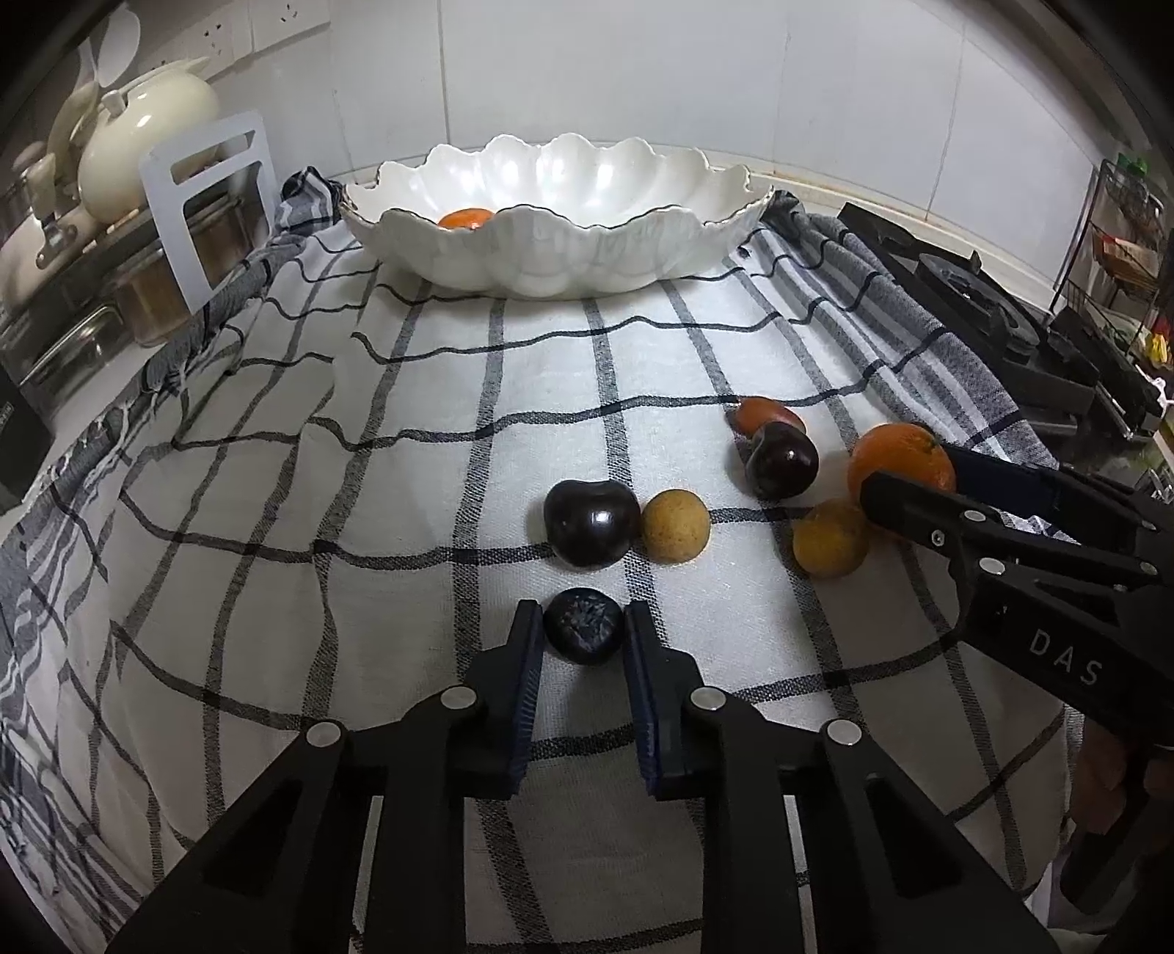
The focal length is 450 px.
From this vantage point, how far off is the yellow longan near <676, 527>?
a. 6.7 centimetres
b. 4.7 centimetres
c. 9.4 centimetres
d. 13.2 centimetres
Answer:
d.
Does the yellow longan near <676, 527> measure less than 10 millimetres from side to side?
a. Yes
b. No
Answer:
b.
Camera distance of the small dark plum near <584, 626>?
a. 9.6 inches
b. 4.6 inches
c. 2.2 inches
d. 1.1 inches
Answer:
b.
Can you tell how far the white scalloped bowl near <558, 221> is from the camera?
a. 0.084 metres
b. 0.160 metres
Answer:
b.
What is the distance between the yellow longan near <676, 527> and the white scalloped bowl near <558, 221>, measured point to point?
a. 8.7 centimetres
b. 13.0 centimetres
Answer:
b.
